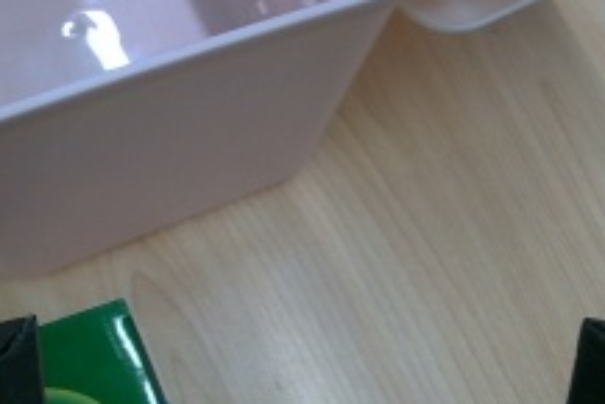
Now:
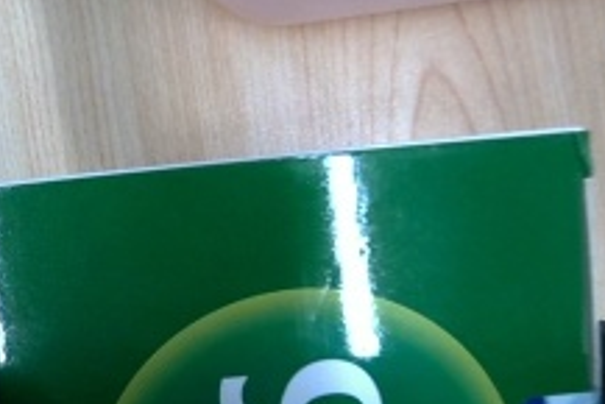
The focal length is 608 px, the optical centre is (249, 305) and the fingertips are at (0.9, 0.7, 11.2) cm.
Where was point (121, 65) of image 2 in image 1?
out of view
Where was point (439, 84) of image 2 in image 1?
[142, 280]
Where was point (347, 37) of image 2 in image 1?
[83, 270]
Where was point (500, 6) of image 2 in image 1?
[165, 233]
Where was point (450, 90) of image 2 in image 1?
[149, 282]
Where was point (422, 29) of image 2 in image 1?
[125, 255]
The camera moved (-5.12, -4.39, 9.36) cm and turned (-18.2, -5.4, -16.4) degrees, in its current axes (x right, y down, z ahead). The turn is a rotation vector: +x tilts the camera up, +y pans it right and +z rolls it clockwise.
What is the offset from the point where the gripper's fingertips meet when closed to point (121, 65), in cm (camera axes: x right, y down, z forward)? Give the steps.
Match in image 1: out of view, so can't triangulate
Depth by eye ~ 14.2 cm
Right of the camera = (x - centre x) * depth / focal length = (121 - 249) * 14.2 / 608 = -3.0 cm
Down from the camera = (y - centre y) * depth / focal length = (65 - 305) * 14.2 / 608 = -5.6 cm
From the fingertips = (right, down, depth) - fingertips = (-3.0, -5.6, 14.2) - (0.9, 0.7, 11.2) = (-3.9, -6.3, 3.0) cm
Between the fingers? no
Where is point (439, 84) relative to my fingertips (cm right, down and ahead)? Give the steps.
Match in image 1: (142, 280)
Lens distortion: small
Without the rotation = (142, 280) rotated by (18.2, 5.4, 16.4) degrees = (235, 57)
Shift in x = 235 - 439 = -204 px
Pixels from centre = 235 - 249 = -14 px
Depth = (focal length * move right - pixels from centre * move ahead) / shift = (608 * (-5.12) - (-14) * 9.36) / (-204) = (-3112.96 - (-131.04)) / (-204) = -2981.92 / (-204) = 14.6 cm
Right of the camera = (x - centre x) * depth / focal length = (439 - 249) * 14.6 / 608 = 4.6 cm
Down from the camera = (y - centre y) * depth / focal length = (84 - 305) * 14.6 / 608 = -5.3 cm
From the fingertips = (right, down, depth) - fingertips = (4.6, -5.3, 14.6) - (0.9, 0.7, 11.2) = (3.7, -6.0, 3.4) cm
Between the fingers? no
